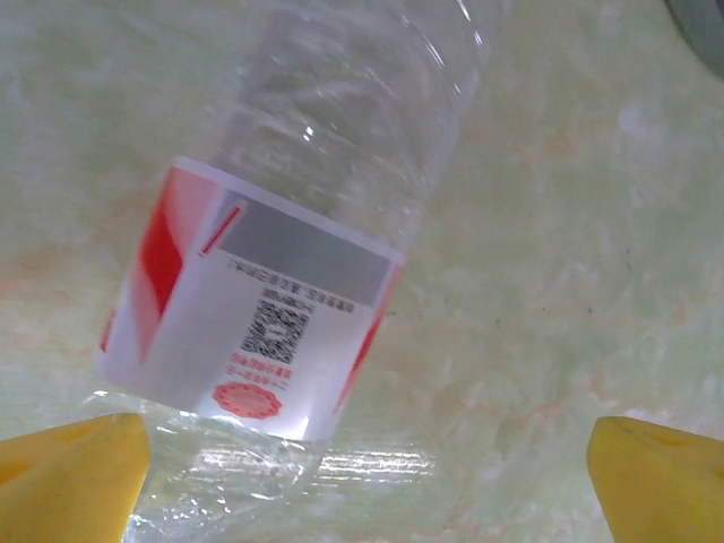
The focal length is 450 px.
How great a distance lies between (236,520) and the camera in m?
0.16

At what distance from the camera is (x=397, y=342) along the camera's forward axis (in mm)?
175

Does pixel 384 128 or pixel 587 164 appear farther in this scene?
pixel 587 164

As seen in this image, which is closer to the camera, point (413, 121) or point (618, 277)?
point (413, 121)

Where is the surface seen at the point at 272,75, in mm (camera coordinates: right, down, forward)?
(-29, -63, 143)

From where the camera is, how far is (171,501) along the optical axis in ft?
0.50

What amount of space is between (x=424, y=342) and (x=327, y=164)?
3.12 inches

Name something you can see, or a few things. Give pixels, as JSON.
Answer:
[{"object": "clear bottle", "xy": [284, 284]}]

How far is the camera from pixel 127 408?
0.14 m

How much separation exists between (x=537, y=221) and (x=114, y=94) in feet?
0.53

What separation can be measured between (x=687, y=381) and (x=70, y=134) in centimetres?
30.6

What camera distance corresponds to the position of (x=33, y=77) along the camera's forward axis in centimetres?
12.1

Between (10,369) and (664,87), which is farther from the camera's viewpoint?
(664,87)

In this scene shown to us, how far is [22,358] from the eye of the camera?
13.0cm

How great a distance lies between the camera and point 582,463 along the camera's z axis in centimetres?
22.4

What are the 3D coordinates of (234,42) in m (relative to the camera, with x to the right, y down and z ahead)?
(-0.040, -0.071, 0.138)

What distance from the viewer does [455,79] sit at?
166 mm

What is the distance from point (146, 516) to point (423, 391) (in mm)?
109
